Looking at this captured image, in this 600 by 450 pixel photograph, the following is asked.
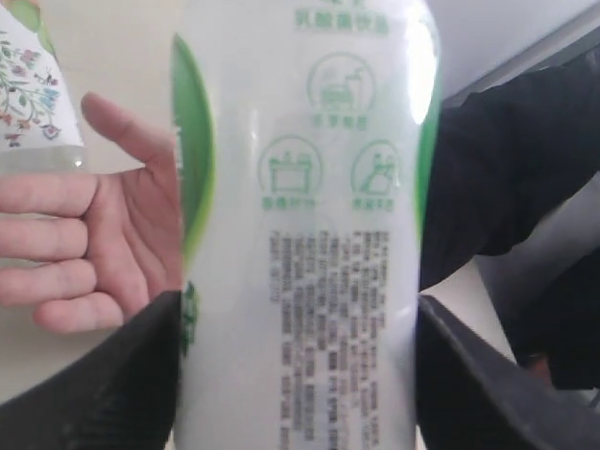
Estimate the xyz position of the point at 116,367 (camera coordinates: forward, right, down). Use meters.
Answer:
(0.082, -0.031, 0.024)

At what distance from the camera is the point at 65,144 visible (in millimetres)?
279

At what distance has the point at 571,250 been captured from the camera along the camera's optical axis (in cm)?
68.1

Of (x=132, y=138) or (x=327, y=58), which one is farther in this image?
(x=132, y=138)

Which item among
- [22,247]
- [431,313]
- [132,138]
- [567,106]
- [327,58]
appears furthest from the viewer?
[567,106]

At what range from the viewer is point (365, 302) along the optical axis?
0.293 ft

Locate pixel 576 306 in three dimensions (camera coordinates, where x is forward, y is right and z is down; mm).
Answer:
(685, 391, 115)

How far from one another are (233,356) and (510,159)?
53.4cm

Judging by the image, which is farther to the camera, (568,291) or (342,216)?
(568,291)

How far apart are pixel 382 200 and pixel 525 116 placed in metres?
0.541

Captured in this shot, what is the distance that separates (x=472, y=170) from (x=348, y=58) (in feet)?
1.517

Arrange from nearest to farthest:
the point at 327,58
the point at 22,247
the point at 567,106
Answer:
the point at 327,58 < the point at 22,247 < the point at 567,106

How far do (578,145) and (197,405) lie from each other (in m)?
0.590

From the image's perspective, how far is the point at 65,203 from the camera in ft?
0.735

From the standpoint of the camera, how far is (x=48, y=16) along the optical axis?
36.7 centimetres

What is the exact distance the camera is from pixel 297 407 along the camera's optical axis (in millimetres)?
88

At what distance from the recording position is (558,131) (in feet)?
1.811

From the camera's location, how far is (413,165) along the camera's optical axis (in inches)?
3.51

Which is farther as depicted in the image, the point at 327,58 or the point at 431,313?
the point at 431,313

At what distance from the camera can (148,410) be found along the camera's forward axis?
0.093 metres

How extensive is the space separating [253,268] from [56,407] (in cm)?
3.6

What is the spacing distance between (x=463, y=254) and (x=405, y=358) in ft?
1.404

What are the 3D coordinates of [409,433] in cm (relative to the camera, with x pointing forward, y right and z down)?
(9.6, 2.1, 4.1)
